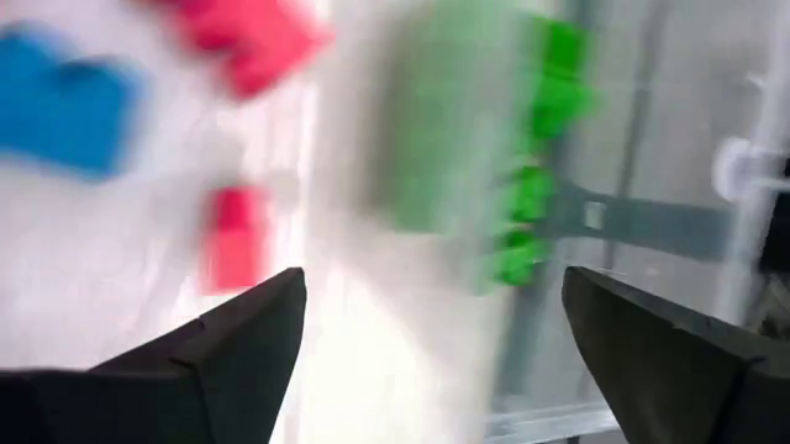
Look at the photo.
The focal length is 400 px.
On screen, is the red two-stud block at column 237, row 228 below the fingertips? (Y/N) N.
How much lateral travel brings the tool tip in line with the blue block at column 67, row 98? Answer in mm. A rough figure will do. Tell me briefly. Best guess: 161 mm to the left.
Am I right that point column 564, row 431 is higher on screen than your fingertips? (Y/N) N.
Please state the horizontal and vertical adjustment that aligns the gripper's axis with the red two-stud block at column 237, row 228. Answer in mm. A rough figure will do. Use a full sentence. It's 96 mm to the left and 23 mm down in the gripper's frame.
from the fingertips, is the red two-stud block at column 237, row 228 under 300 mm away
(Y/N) Y
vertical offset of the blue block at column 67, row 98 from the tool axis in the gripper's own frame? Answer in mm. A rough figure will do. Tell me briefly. Around 46 mm up, I think.
